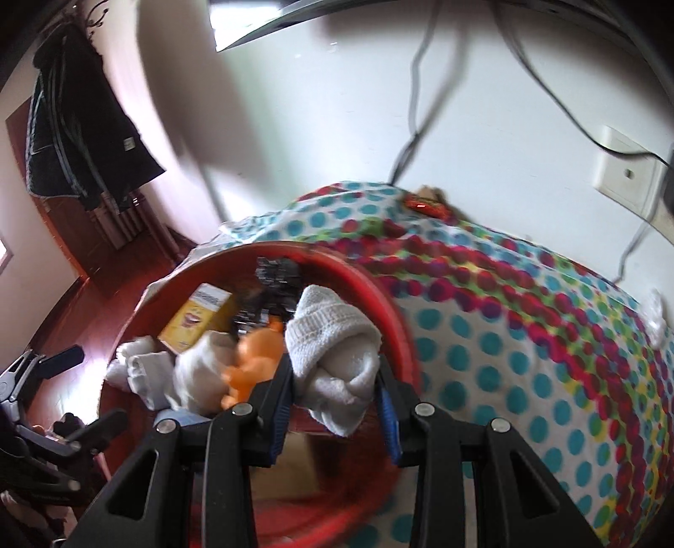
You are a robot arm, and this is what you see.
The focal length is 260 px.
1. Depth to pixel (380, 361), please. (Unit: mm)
110 millimetres
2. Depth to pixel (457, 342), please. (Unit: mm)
211 millimetres
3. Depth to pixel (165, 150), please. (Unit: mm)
842 millimetres
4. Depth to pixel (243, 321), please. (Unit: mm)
208 millimetres
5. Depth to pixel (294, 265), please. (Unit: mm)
262 millimetres
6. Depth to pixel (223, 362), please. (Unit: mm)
179 millimetres
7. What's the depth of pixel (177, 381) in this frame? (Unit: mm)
184 millimetres
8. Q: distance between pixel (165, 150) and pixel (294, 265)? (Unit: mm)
1087 millimetres
